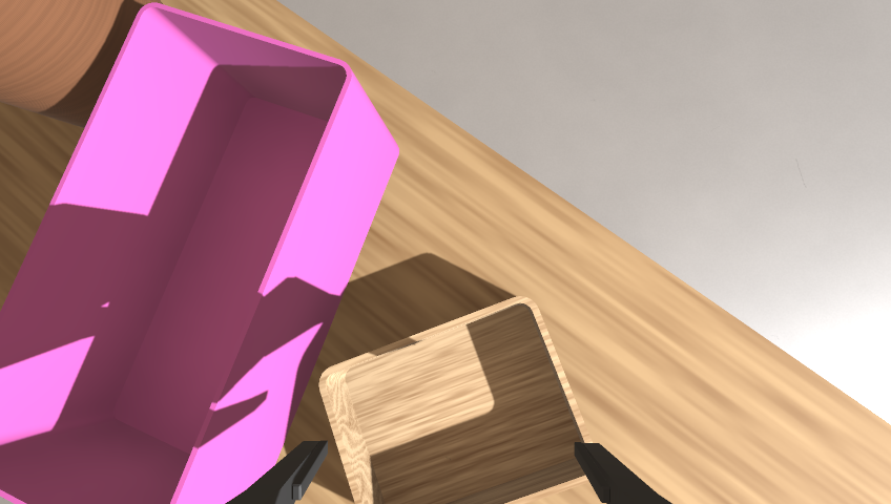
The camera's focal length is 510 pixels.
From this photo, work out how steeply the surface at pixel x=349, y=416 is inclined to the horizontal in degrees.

90

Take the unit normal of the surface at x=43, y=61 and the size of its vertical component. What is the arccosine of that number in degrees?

83

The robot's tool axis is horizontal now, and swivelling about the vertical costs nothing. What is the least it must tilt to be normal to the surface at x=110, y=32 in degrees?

7

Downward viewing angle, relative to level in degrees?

79

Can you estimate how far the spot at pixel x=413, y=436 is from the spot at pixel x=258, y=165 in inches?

5

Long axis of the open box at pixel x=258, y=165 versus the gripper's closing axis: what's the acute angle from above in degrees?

69

